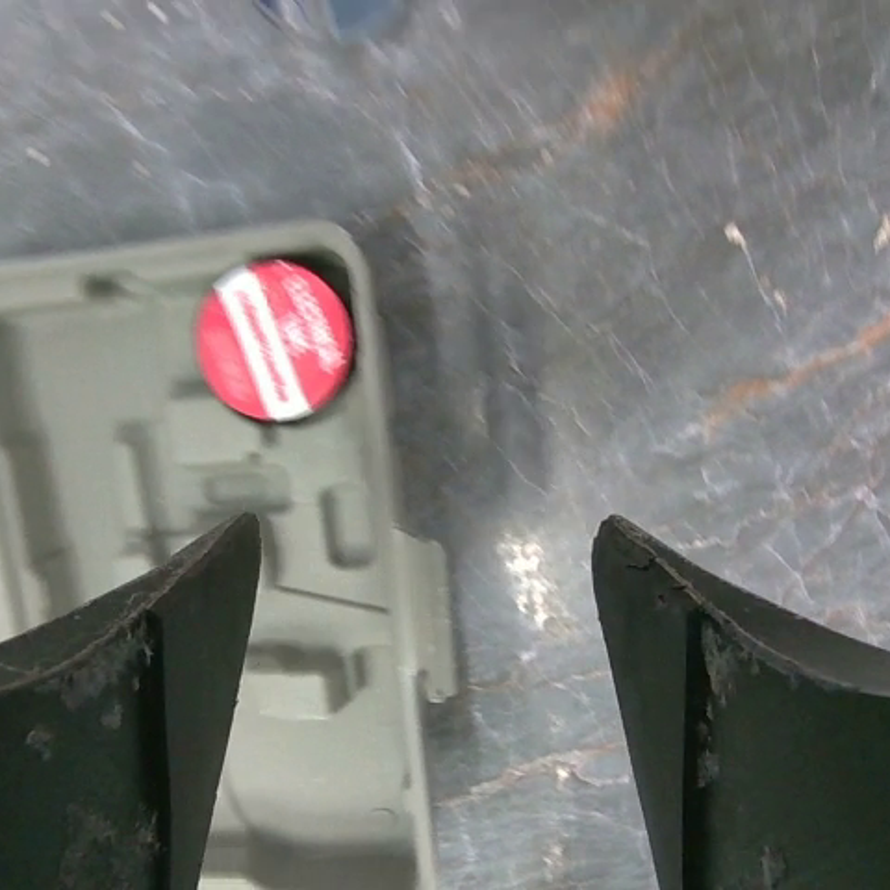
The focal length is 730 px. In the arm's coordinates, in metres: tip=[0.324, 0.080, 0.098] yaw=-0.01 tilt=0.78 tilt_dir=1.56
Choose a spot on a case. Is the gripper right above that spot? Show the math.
Case: at (39, 449)
Going straight down, the gripper lands at: (426, 475)
Gap right in the picture: about -0.122 m
Gap up in the picture: about 0.010 m
Picture right, in the arm's axes = (cos(yaw), sin(yaw)) = (cos(-0.01), sin(-0.01)) = (1.000, -0.010)
Picture up, in the arm's axes = (-sin(yaw), cos(yaw)) = (0.010, 1.000)
Move = gap right * picture right + gap up * picture up = -0.122 * (1.000, -0.010) + 0.010 * (0.010, 1.000) = (-0.122, 0.011) m
Goal = tip + move = (0.324, 0.080) + (-0.122, 0.011) = (0.202, 0.091) m
Length of the move = sqrt((-0.122)^2 + 0.011^2) = 0.122 m
Lined up (within 0.02 m)? 0.122 >= 0.02, so no
